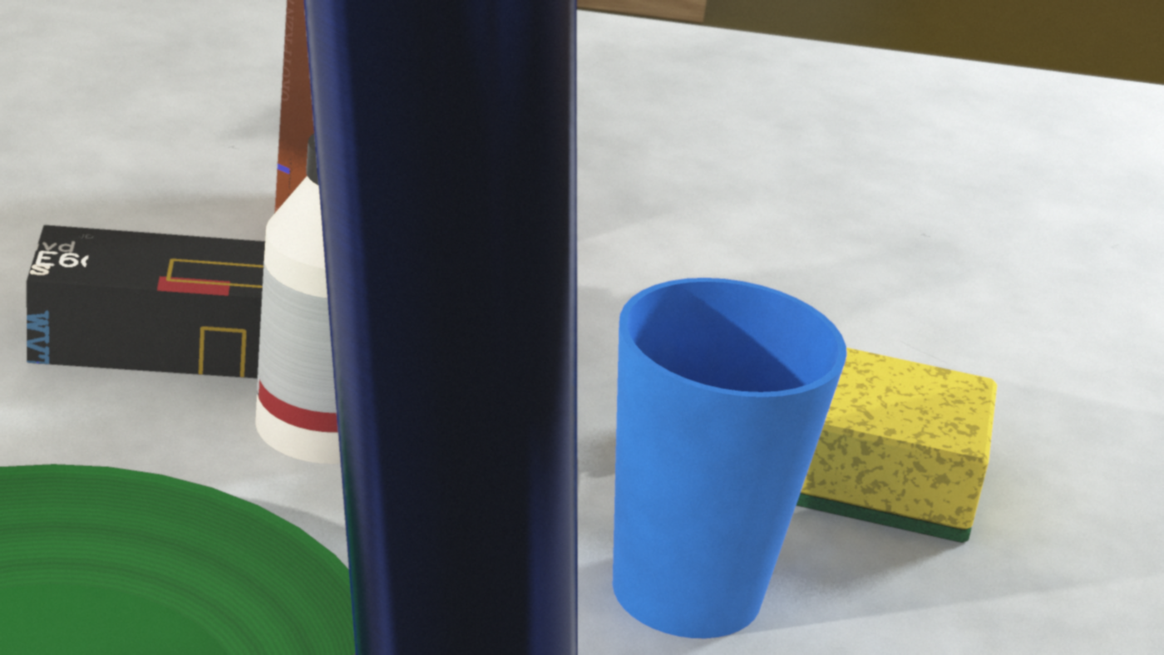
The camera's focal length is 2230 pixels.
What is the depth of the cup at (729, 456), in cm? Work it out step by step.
Physical span ~ 13.1 cm
Opposite edges: (725, 635), (734, 280)
Span in pixels = sqrt((734 - 725)**2 + (635 - 280)**2) = 355 px
Depth = focal length * physical span / span in pixels = 2230 * 13.1 / 355 = 82.3 cm
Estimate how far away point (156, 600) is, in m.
0.798
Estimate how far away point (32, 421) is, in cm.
89.3
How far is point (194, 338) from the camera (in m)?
0.928
